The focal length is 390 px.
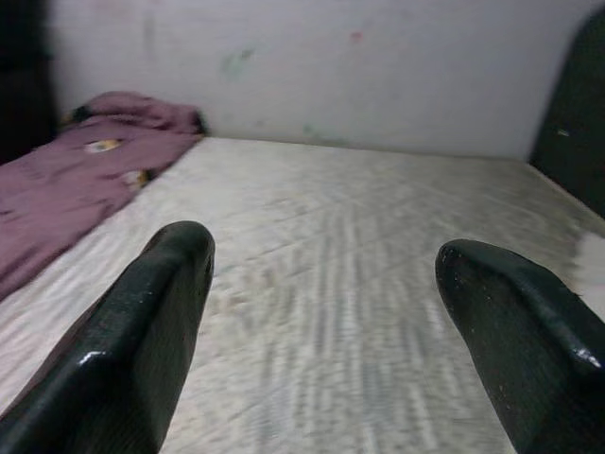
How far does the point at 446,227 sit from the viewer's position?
975 millimetres

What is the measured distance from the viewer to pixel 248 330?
632mm

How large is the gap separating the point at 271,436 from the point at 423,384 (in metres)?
0.232

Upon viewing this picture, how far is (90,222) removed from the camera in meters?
0.884

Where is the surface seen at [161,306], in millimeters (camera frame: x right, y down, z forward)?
(-25, 14, 67)

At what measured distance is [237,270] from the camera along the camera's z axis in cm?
76.8

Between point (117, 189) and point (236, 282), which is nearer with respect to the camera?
point (236, 282)

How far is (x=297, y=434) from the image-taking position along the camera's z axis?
0.482 meters

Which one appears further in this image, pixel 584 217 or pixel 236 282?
pixel 584 217

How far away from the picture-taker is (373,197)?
3.635 feet

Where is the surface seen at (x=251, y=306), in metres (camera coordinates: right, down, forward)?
(-0.094, 0.139, 0.683)

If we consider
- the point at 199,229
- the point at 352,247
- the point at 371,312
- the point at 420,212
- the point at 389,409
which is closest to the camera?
the point at 199,229

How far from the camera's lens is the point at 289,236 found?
0.891 m

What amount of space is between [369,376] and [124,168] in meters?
0.904

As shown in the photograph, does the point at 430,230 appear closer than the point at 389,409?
No

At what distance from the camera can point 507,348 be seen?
74 millimetres

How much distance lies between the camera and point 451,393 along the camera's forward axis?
0.547m

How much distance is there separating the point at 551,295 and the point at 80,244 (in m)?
0.925

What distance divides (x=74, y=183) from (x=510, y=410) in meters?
1.160

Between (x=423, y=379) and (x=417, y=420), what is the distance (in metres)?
0.070

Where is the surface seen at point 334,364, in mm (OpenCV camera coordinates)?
(44, 206, 580)

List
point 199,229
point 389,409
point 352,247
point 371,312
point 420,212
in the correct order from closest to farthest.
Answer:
point 199,229 < point 389,409 < point 371,312 < point 352,247 < point 420,212

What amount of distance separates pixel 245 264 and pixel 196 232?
70.6cm
